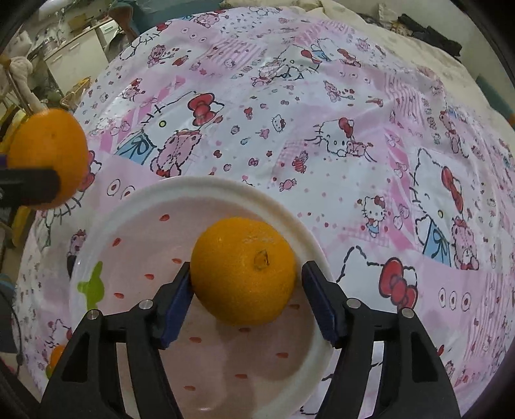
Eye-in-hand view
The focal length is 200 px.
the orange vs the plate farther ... The plate
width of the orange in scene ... 5.9cm
